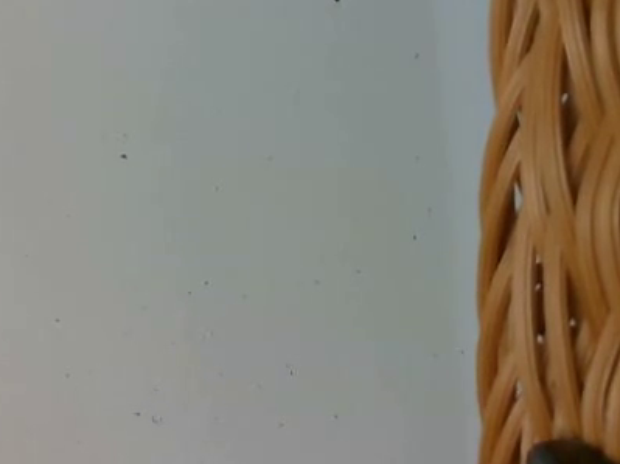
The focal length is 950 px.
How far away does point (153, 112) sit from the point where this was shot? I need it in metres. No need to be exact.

0.30 metres

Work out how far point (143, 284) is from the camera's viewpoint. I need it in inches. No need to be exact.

12 inches

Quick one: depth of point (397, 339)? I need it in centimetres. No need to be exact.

33 centimetres

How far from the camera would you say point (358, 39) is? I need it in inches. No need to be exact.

13 inches

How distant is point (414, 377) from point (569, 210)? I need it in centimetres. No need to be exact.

22 centimetres

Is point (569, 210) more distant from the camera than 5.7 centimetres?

yes

